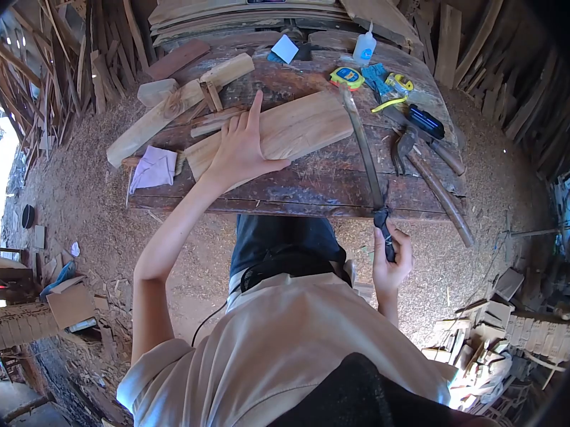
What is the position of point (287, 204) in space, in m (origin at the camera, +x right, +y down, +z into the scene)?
(0.004, -0.017, 0.396)

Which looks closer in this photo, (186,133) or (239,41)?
(186,133)

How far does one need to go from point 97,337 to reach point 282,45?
203.0 cm

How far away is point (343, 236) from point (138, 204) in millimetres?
1115

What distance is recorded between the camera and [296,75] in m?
0.439

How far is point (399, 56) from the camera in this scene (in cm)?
48.4

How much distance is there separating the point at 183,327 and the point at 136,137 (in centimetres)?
120.4

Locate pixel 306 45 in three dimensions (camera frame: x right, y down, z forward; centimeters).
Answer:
(6.9, -45.3, 45.7)

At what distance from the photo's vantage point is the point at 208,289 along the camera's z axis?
1.192 metres

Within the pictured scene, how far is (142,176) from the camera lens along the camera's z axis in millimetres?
360

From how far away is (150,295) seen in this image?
0.271 m

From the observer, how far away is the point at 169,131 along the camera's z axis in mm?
401

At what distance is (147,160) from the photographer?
362 millimetres

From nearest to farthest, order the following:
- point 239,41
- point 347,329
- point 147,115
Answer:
point 347,329, point 147,115, point 239,41

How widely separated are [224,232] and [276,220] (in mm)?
685

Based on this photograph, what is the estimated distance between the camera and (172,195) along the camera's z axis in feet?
1.242

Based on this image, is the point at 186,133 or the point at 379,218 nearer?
the point at 379,218

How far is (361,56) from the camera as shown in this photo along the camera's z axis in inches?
17.13

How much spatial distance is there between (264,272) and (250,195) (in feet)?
0.660

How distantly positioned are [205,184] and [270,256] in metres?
0.253

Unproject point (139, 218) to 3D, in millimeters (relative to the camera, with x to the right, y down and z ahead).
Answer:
(-942, 29, 1195)

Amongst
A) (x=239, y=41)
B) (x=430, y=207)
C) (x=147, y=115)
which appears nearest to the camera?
(x=147, y=115)
